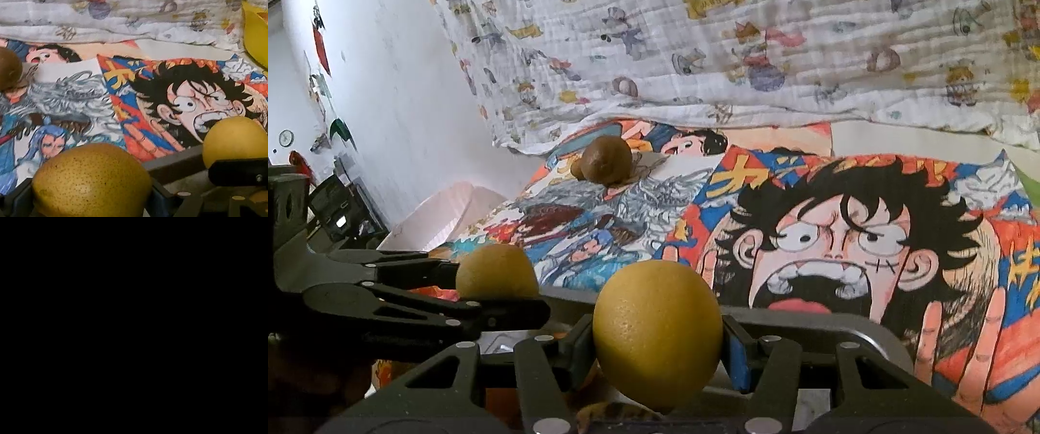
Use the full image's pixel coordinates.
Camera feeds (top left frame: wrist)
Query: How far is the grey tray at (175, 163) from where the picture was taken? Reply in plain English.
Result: Depth: 8.5 in.
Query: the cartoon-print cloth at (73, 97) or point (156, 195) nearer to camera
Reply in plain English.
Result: point (156, 195)
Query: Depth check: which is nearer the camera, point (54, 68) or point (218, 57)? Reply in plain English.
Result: Going with point (54, 68).
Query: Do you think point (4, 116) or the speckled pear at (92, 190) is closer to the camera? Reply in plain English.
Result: It looks like the speckled pear at (92, 190) is nearer.
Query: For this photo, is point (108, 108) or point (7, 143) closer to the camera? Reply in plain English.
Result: That's point (7, 143).
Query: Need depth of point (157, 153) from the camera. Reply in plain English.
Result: Point (157, 153) sits about 9.3 in away.
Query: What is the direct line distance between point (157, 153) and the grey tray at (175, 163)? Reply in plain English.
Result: It's about 1.0 in.
